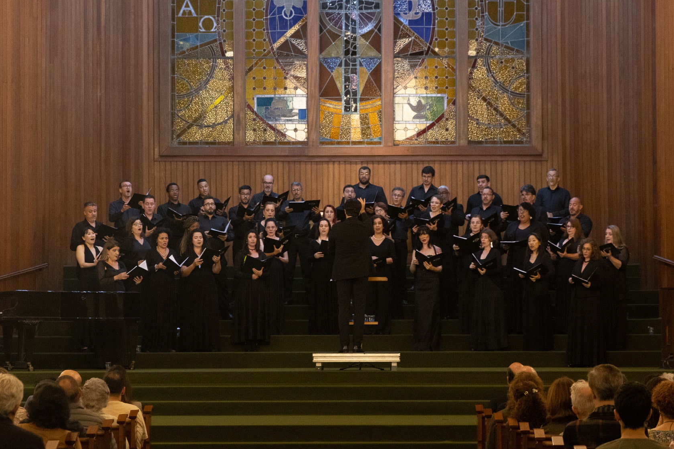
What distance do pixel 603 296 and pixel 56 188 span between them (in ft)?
21.1

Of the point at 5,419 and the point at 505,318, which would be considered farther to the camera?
the point at 505,318

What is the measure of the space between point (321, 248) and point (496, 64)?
16.0 feet

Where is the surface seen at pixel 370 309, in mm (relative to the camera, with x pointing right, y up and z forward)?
(329, -831, 10220)

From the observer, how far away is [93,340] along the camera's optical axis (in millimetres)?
9484

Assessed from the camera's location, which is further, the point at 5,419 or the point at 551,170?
the point at 551,170

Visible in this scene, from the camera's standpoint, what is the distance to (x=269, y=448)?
7727mm

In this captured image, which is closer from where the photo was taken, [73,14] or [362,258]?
[362,258]

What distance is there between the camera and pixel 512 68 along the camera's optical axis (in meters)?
13.9

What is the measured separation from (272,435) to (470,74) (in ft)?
24.4

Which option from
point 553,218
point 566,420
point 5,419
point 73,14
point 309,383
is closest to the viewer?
point 5,419

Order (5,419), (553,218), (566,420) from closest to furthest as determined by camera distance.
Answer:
(5,419)
(566,420)
(553,218)

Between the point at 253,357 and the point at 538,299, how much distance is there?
269 cm

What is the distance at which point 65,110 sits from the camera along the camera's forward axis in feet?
41.0

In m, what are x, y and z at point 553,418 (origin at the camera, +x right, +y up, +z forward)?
(1.10, -0.99, 5.29)

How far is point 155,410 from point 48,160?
184 inches

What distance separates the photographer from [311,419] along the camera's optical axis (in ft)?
26.8

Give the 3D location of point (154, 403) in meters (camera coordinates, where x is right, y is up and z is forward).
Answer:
(-1.48, -1.45, 8.42)

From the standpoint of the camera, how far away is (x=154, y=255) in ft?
32.7

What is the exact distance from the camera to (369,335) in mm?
10023

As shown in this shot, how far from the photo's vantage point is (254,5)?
555 inches

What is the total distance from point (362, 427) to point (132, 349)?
2645mm

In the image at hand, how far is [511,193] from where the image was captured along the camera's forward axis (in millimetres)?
13528
